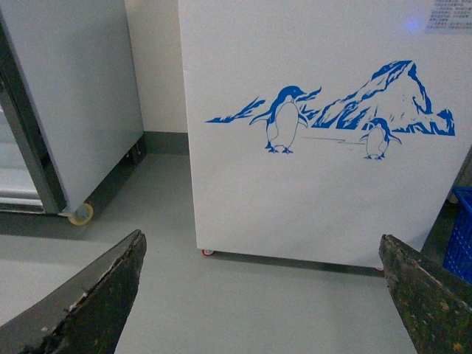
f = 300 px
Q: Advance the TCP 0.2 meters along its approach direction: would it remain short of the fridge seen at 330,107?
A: Yes
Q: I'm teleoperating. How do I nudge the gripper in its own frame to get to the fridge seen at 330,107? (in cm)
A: Move the gripper 14.6 centimeters right, 6.6 centimeters down and 39.9 centimeters forward.
